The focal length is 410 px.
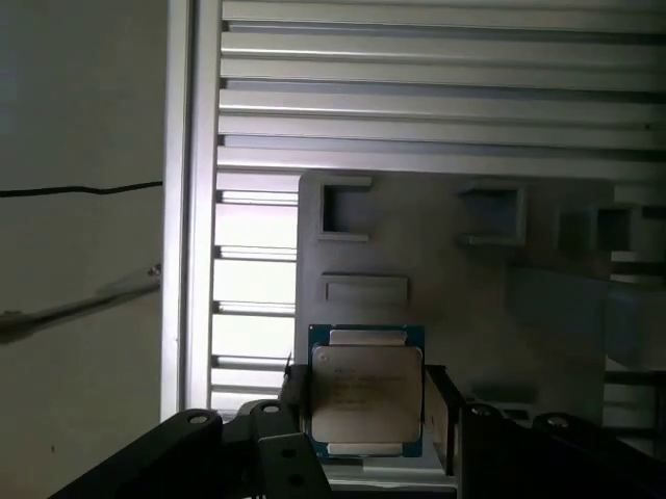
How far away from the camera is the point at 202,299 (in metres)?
0.295

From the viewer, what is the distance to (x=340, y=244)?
0.284 m

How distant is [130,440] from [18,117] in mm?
949

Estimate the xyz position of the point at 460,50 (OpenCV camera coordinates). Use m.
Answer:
(0.088, -0.142, 0.283)

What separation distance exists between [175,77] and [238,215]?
0.351 feet

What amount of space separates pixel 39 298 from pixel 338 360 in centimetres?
127.6

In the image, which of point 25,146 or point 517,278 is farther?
point 25,146

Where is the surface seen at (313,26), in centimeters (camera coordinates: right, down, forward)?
(-1.4, -15.9, 28.5)

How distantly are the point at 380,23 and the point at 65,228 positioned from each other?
1.142 m

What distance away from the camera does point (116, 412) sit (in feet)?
3.768

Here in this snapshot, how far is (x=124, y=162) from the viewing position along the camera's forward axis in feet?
3.652

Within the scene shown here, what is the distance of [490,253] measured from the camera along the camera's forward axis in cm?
28.3

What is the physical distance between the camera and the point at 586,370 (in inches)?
11.28

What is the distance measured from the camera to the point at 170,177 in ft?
0.951

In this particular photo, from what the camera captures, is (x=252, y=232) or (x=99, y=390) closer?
(x=252, y=232)

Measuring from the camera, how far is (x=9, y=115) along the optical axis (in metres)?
1.117

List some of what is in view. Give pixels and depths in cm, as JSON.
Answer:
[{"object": "cpu", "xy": [367, 391], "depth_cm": 15.6}]

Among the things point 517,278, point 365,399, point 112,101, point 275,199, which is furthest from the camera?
point 112,101
